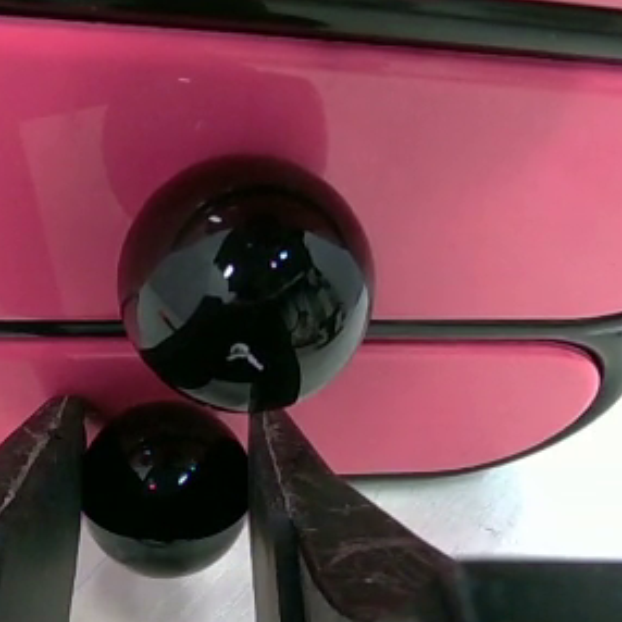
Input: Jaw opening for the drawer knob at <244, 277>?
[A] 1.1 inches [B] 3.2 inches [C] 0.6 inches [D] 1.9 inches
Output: [A] 1.1 inches
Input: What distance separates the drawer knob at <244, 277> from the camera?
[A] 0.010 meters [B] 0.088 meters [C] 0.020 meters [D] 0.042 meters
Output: [B] 0.088 meters
